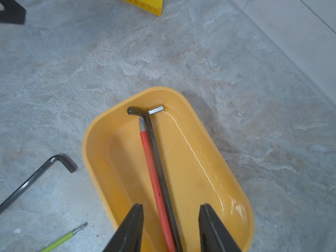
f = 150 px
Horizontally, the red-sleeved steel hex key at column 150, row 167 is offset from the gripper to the left.
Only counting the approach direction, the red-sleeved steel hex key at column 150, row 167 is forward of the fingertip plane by 14 cm.
